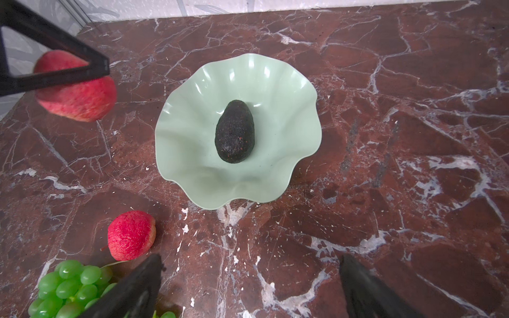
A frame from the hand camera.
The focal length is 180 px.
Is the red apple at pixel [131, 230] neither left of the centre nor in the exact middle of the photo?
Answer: No
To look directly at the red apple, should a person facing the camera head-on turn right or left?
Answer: Right
